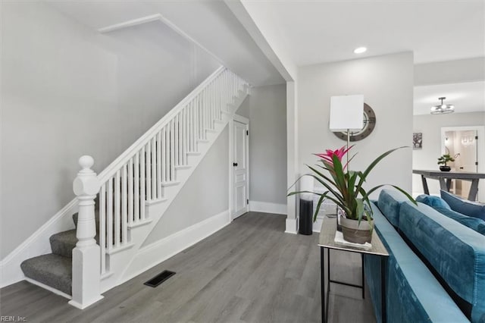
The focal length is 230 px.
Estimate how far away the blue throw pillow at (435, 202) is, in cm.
167.5
